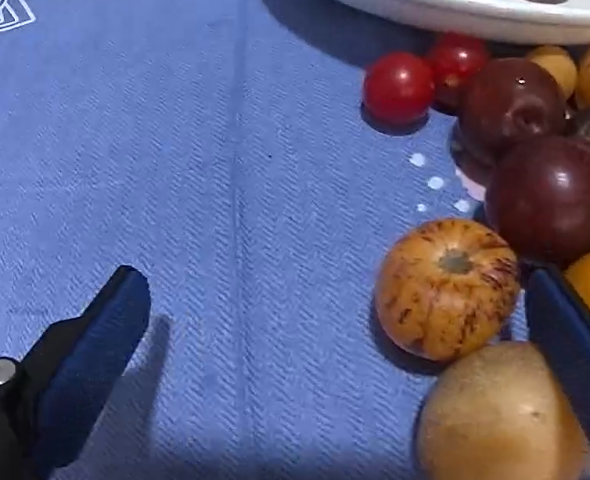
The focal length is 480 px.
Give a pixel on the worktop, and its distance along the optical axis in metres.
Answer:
(188,173), 0.178 metres

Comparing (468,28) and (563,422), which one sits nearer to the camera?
(563,422)

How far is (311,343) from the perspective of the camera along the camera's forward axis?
0.14 m

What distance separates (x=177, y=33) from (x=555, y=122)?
0.623 feet

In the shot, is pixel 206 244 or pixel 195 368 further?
pixel 206 244

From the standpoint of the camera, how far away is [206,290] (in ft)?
0.49

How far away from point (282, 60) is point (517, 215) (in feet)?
0.44

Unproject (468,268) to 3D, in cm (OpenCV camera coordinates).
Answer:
(4.1, 0.8, 11.1)

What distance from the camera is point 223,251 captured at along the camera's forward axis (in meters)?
0.16

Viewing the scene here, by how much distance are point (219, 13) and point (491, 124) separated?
16.5 centimetres

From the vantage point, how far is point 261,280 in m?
0.15

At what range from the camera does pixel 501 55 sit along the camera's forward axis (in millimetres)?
175

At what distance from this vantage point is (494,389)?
9.7 centimetres

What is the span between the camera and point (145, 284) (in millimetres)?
118

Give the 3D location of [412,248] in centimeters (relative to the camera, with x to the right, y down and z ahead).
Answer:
(3.0, 0.3, 12.1)

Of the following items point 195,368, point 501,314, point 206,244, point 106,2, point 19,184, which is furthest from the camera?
point 106,2

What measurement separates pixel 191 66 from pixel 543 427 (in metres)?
0.20

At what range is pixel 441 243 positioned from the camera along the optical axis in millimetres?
119
